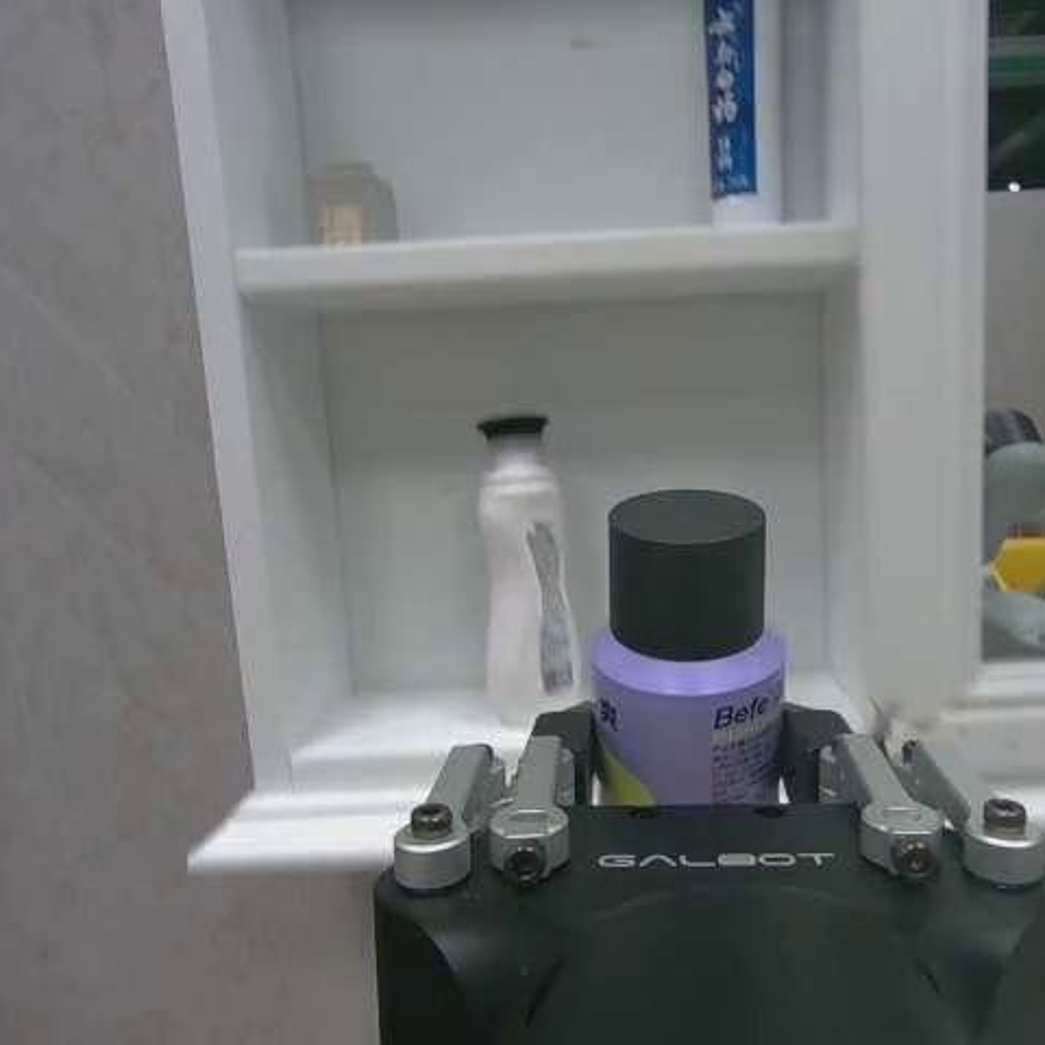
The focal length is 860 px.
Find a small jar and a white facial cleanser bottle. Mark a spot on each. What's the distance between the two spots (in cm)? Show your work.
Small jar: pixel (349, 203), depth ~ 38.2 cm
White facial cleanser bottle: pixel (525, 573), depth ~ 39.8 cm
Offset in the image plane ~ 18.4 cm
Depth offset = 39.8 - 38.2 = 1.6 cm
Distance = sqrt(offset in the image plane**2 + depth offset**2) = sqrt(18.4**2 + 1.6**2) = 18.5 cm
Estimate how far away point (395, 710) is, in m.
0.438
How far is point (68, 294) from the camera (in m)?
0.447
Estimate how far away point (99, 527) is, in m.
0.465
